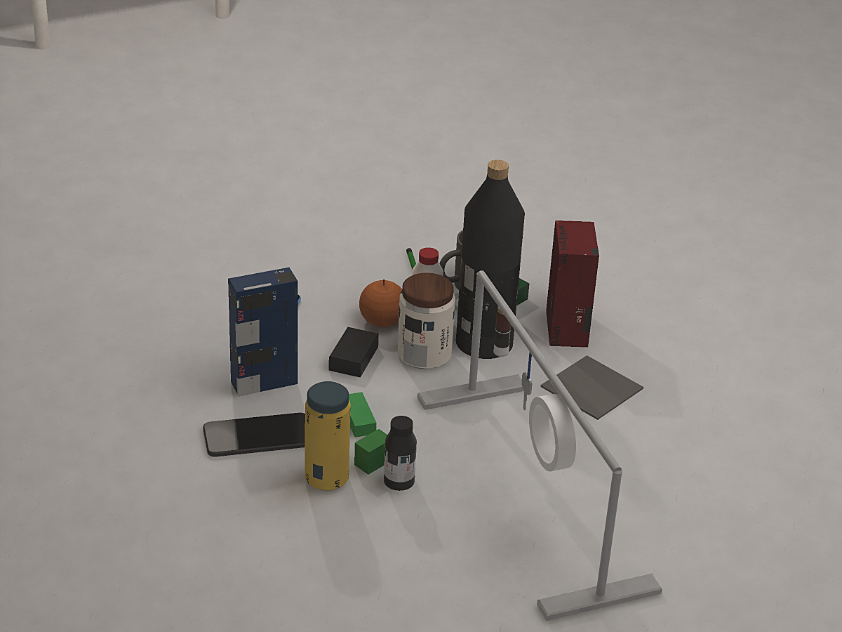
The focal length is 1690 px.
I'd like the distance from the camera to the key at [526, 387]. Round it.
By my estimate, the key at [526, 387] is 2.3 metres from the camera.
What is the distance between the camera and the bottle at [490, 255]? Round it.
Measured from the camera, the bottle at [490, 255] is 2.5 metres away.
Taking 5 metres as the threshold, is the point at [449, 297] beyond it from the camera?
no
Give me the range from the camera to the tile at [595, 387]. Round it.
The estimated depth of the tile at [595, 387] from the camera is 2.5 metres.
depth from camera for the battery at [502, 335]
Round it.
Measured from the camera, the battery at [502, 335] is 2.3 metres away.
